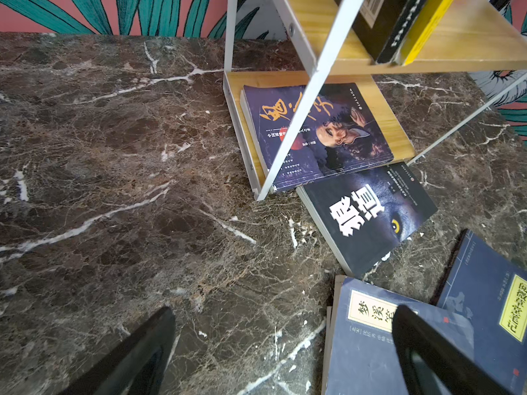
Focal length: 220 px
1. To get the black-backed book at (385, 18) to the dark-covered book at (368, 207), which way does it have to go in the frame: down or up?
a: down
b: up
a
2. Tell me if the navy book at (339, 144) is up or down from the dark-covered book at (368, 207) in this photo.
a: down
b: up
b
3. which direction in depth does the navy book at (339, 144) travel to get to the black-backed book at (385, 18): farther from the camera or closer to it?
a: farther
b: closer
b
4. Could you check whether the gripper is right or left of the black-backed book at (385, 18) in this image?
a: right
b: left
b
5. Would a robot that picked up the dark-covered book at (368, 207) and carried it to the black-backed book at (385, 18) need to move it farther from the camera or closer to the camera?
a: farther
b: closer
b
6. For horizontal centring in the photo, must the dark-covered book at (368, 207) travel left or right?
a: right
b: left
b
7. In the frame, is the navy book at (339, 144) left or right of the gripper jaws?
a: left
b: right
b
